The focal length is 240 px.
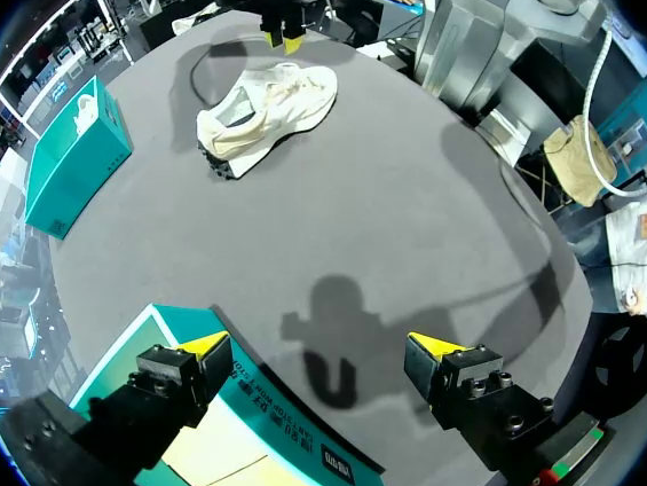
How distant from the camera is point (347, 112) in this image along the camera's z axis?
41.6 cm

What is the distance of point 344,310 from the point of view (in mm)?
316

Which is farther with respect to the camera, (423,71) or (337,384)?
(423,71)

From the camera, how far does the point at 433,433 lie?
25.9 centimetres

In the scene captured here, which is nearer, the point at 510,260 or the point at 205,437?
the point at 205,437

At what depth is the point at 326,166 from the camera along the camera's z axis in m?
0.379

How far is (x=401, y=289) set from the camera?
32.5 centimetres

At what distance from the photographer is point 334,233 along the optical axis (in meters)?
0.347

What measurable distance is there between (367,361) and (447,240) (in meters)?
0.220

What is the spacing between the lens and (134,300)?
307mm

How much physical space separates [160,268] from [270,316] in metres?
0.199

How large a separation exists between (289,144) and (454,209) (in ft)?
0.985

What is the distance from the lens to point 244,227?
347 mm

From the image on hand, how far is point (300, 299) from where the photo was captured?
0.319 meters

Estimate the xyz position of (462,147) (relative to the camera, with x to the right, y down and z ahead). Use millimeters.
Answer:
(277, -195, 403)

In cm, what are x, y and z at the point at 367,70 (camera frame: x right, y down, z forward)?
(10.0, -41.1, 46.4)

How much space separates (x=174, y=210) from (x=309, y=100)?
292mm

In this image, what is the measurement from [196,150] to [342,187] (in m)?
0.284

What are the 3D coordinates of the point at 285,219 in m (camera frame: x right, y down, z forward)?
(-0.055, -0.034, 0.351)

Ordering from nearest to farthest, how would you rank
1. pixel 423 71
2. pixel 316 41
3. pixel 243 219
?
pixel 243 219 < pixel 316 41 < pixel 423 71

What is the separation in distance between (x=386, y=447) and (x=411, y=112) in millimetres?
602

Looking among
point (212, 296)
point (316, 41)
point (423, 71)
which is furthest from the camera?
point (423, 71)

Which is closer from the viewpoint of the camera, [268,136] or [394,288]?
[394,288]
